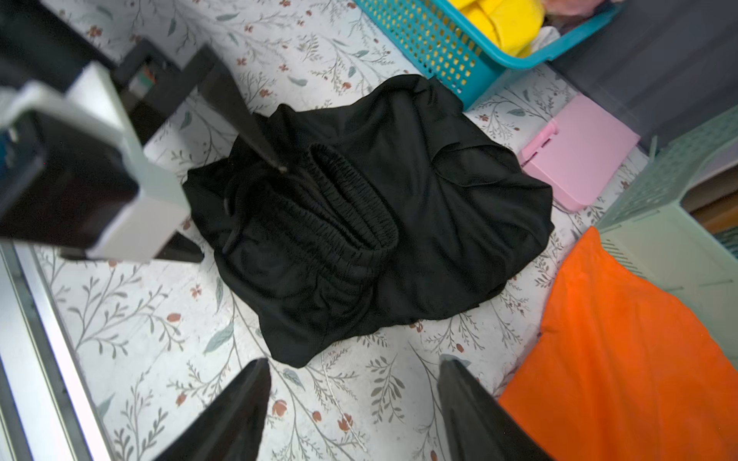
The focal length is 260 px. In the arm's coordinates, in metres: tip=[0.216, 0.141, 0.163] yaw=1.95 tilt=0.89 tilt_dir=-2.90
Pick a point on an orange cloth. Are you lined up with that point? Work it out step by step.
Orange cloth: at (624, 386)
Spot straight below the gripper: (330, 358)
Offset right in the image ≈ 0.291 m
Offset up in the image ≈ -0.022 m
Image right, in the arm's axes = (cos(yaw), sin(yaw)) = (cos(1.95), sin(1.95)) = (-0.370, 0.929)
Image up, in the arm's axes = (-sin(yaw), cos(yaw)) = (-0.929, -0.370)
Move = offset right × image right + offset up × image up = 0.291 × (-0.370, 0.929) + (-0.022) × (-0.929, -0.370) = (-0.087, 0.278) m
New position = tip + move = (0.216, 0.141) + (-0.087, 0.278) = (0.129, 0.419) m
Distance to move = √((-0.087)² + 0.278²) = 0.291 m
Lined up (within 0.02 m)? 0.291 ≥ 0.02, so no
